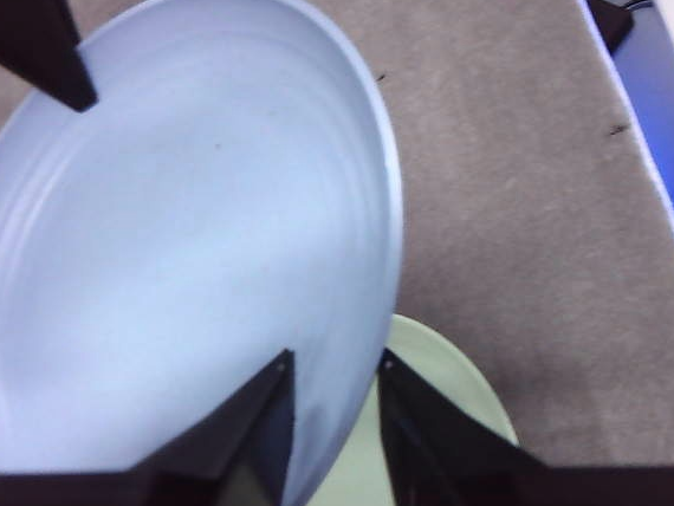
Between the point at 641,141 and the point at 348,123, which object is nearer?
the point at 348,123

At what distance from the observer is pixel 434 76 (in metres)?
0.357

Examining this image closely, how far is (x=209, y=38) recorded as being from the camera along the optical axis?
171 mm

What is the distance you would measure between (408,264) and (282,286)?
208 millimetres

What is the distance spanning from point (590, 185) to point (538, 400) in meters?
0.123

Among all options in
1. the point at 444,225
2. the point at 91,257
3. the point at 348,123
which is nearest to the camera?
the point at 348,123

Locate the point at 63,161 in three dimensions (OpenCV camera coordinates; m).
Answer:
(-0.102, -0.034, 0.201)

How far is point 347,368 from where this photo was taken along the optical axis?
12.9cm

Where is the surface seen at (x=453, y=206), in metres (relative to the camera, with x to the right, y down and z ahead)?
(0.074, -0.030, 0.341)

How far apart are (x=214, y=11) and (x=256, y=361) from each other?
0.107 meters

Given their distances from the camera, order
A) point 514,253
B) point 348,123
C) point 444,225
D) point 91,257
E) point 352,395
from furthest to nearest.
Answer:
point 444,225, point 514,253, point 91,257, point 348,123, point 352,395

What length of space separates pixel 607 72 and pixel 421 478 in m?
0.282

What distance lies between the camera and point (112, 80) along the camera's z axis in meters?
0.188

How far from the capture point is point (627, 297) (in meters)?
0.282

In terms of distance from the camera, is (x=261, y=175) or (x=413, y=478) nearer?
(x=413, y=478)

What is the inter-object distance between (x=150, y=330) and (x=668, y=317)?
246mm

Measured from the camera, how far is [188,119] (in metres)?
0.182

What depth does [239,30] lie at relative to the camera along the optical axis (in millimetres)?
165

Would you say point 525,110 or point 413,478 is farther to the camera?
point 525,110

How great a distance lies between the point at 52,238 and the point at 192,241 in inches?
2.47

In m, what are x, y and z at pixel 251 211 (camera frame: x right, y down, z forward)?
(-0.027, -0.013, 0.167)

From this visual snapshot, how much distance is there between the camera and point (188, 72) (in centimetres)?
17.9

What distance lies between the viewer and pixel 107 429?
17.0cm
